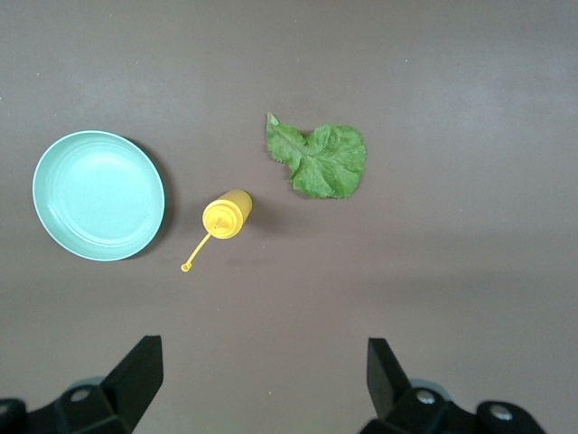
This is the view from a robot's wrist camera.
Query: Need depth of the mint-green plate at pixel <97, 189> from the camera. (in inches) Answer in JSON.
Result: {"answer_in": 21.4}
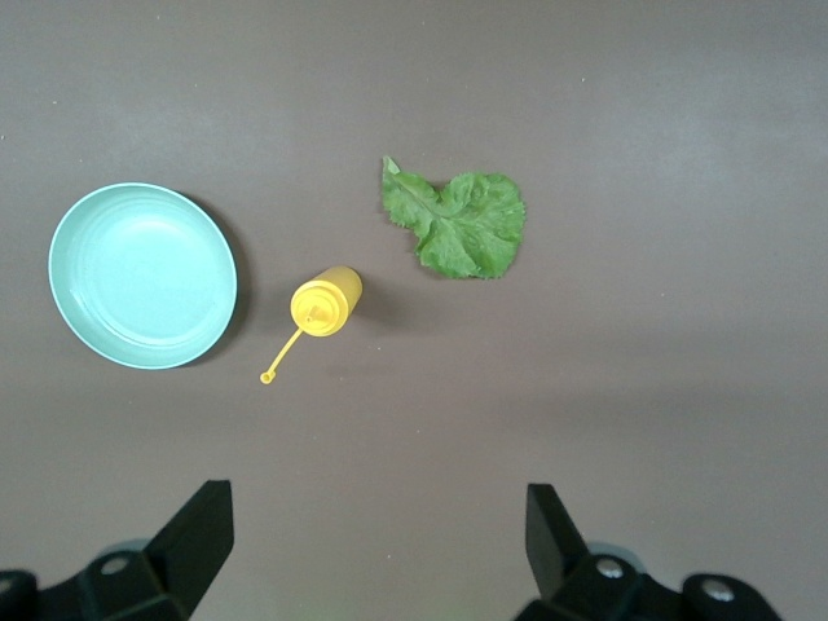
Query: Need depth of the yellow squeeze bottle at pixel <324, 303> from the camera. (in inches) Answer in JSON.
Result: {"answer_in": 15.8}
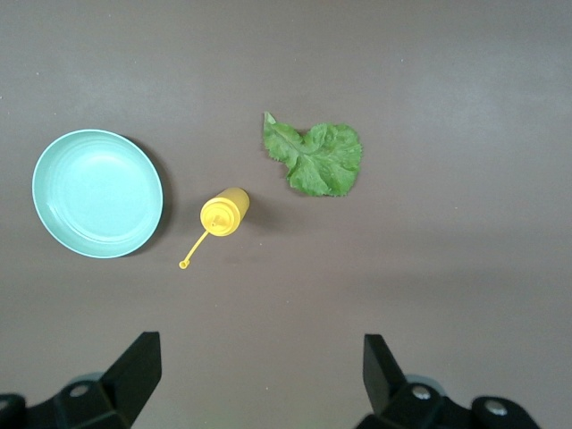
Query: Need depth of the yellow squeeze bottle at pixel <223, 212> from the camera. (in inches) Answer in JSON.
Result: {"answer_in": 15.8}
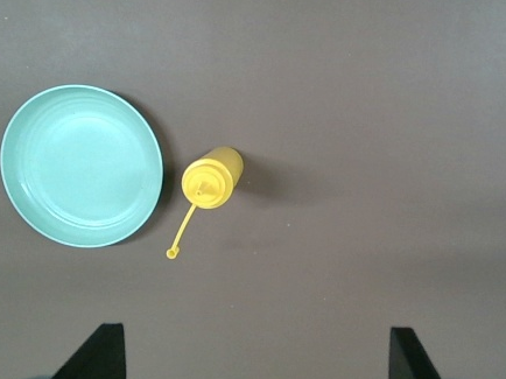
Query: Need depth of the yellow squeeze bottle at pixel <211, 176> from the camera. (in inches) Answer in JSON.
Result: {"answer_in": 16.1}
